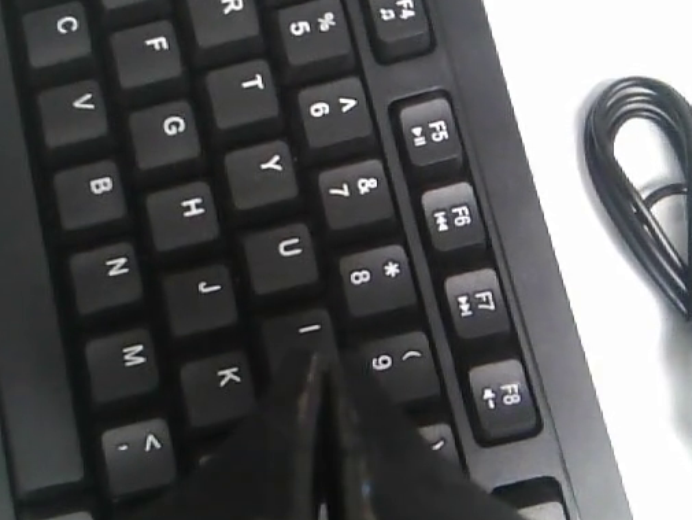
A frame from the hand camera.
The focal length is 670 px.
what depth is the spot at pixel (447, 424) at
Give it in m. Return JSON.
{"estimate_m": 0.142}
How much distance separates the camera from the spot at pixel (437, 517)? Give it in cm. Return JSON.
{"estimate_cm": 6.6}
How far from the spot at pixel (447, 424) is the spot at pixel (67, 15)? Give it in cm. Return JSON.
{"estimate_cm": 12.3}
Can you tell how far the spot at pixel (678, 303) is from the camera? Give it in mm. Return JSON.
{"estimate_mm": 163}
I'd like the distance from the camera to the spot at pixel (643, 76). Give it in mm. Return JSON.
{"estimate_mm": 172}
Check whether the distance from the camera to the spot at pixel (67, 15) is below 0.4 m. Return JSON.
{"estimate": true}
